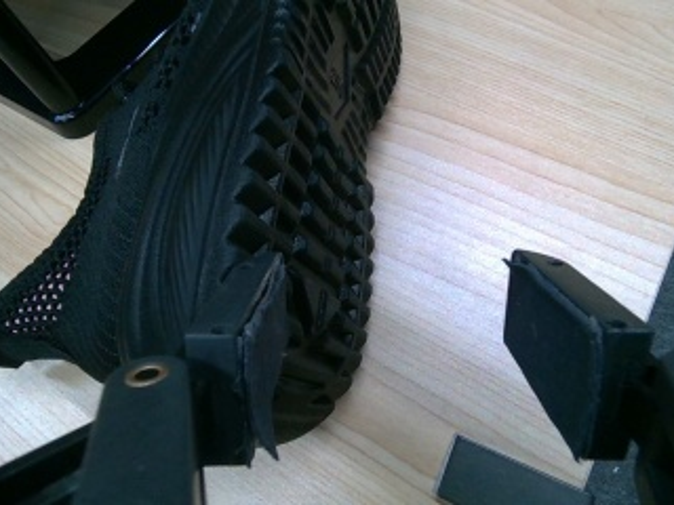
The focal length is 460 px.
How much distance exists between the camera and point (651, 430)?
65 mm

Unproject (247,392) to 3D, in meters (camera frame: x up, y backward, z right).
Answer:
(-0.021, -0.068, -0.013)

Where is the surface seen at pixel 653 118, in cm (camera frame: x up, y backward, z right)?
(6.2, -20.3, 14.7)

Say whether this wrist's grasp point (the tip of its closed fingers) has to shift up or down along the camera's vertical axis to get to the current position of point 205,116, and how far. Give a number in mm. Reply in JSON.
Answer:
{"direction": "up", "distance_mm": 42}

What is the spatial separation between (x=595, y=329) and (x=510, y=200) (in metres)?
0.14

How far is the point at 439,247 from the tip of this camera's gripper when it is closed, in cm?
8.2

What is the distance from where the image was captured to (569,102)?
0.701 feet

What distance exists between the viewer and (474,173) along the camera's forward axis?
20.2 centimetres

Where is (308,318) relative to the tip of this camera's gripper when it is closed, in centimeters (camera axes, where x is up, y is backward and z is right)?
(-1.2, -1.6, -2.2)

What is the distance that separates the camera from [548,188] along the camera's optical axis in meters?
0.19

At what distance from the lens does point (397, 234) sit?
193 mm

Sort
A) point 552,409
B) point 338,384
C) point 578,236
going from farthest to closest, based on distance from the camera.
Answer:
point 578,236, point 338,384, point 552,409

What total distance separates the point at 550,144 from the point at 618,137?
3.1 cm

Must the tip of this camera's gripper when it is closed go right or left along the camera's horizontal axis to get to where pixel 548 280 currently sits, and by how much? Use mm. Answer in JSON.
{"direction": "right", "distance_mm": 25}

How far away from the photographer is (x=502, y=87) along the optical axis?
0.730 ft

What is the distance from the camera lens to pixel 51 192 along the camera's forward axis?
0.23m

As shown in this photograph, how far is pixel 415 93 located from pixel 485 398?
14.9 centimetres

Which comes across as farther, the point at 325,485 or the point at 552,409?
the point at 325,485

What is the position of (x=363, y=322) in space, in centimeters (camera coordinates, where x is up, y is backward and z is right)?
(-2.6, -16.6, 1.0)

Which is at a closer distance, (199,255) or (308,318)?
(199,255)

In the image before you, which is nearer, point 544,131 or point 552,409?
point 552,409

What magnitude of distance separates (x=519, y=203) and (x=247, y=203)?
0.430 feet

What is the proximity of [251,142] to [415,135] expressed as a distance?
12.5cm

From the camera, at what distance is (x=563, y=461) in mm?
148

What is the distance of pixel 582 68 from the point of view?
0.22 metres

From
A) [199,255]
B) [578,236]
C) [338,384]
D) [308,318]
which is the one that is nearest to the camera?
[199,255]
